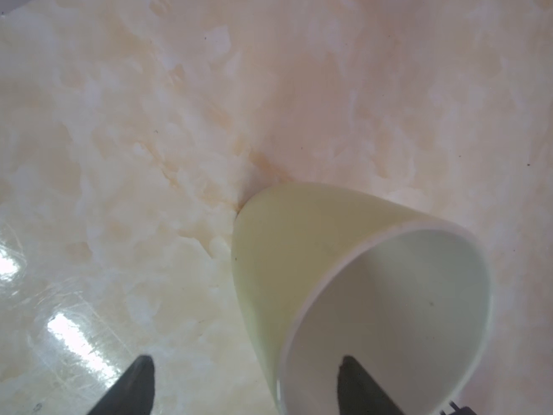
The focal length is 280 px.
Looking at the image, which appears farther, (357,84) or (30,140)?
(357,84)

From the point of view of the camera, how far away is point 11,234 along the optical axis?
13.0 cm

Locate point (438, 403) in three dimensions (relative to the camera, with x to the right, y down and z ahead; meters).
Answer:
(0.060, 0.069, 0.113)

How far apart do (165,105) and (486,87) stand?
22.1 centimetres

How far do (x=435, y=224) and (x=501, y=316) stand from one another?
0.295 m

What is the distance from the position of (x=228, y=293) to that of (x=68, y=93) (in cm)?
13.9

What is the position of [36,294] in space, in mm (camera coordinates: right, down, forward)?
(-133, 45, 141)

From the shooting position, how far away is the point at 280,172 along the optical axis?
177mm

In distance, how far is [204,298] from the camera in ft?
0.589

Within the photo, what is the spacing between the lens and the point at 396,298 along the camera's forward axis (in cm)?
13.8

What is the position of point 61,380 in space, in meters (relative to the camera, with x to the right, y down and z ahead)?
(-0.133, 0.100, 0.158)

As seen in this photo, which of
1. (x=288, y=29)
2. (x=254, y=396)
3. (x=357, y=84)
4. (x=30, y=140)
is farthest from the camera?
(x=254, y=396)

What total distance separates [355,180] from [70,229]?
0.176 metres

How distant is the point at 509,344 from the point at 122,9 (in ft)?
1.413

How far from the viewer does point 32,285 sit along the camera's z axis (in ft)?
0.456

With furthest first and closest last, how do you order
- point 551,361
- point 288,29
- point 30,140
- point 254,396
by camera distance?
point 551,361 > point 254,396 > point 288,29 > point 30,140

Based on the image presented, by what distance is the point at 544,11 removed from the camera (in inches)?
8.69

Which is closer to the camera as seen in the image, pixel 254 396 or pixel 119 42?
pixel 119 42

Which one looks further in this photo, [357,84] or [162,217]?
[357,84]

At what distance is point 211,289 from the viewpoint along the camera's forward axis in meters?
0.180

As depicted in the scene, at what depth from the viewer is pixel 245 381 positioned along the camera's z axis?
20.9 centimetres

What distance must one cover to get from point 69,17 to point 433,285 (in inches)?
7.51

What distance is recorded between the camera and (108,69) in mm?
129
